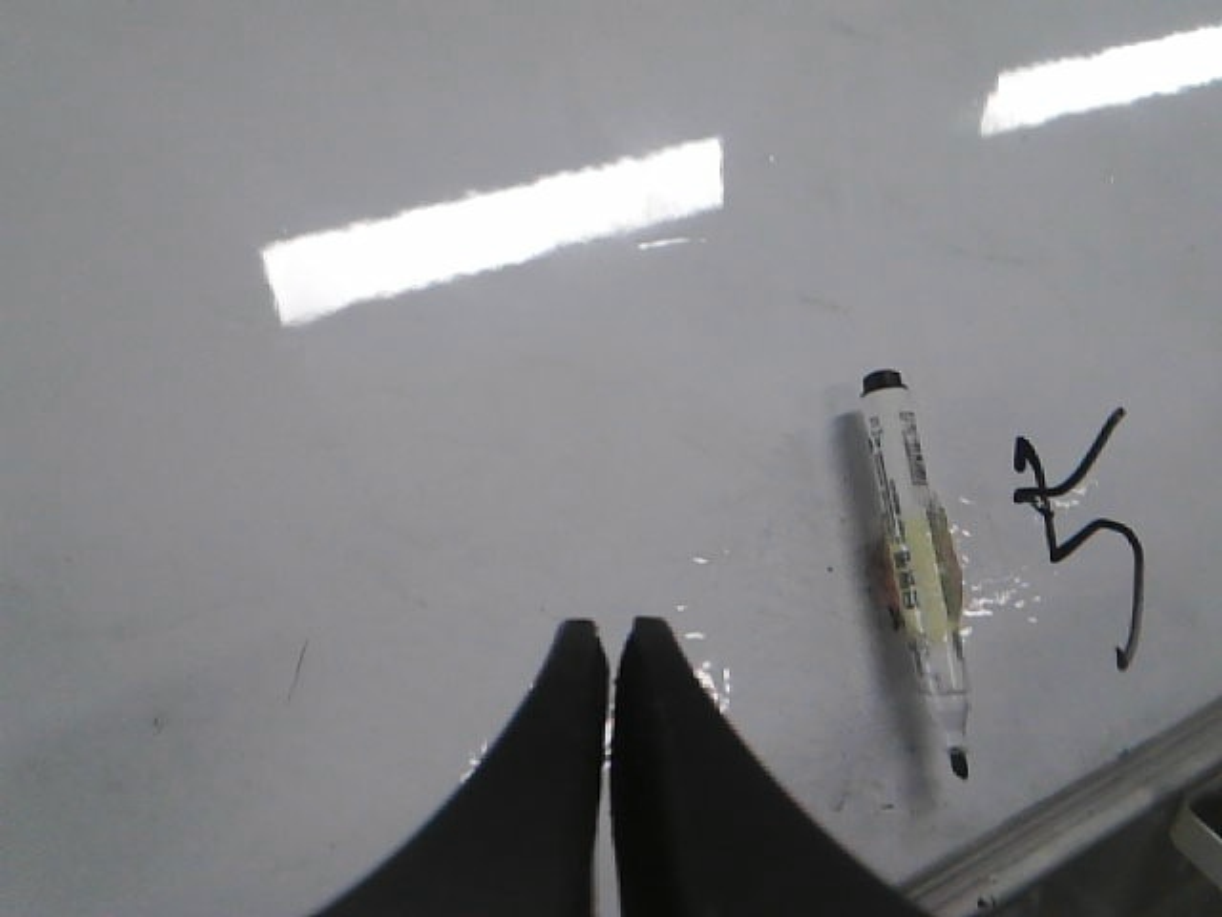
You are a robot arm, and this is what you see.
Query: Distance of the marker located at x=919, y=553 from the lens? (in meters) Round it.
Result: 0.31m
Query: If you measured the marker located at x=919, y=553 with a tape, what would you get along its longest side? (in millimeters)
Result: 130mm
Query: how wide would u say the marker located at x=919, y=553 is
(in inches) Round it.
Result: 1in
